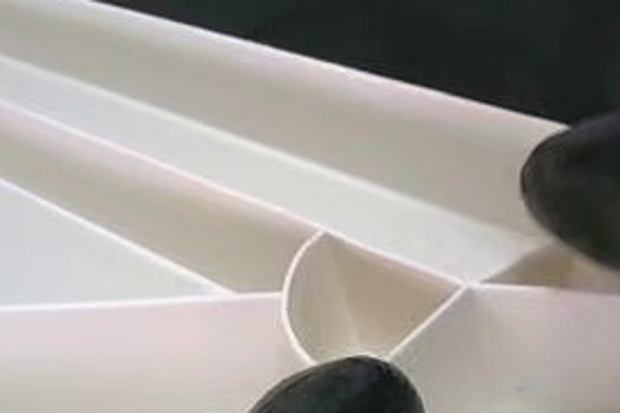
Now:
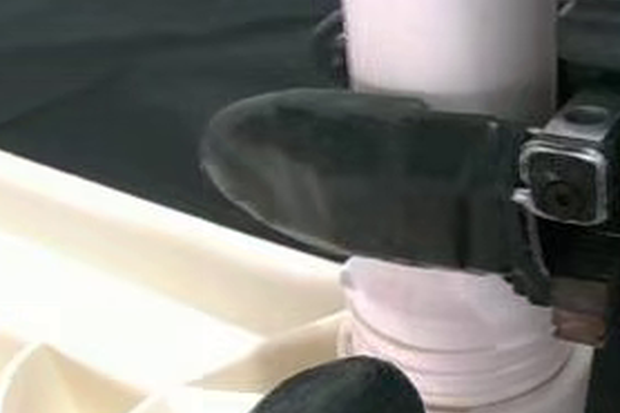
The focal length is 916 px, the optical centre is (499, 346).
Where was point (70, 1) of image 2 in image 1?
out of view
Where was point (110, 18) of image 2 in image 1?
out of view
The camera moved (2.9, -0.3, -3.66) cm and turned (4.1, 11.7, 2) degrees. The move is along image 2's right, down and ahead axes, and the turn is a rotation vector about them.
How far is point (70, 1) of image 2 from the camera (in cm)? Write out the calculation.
In image 1: out of view, so can't triangulate
Depth by eye ≈ 44.1 cm
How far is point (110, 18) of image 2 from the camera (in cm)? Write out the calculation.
In image 1: out of view, so can't triangulate
Depth by eye ≈ 42.3 cm
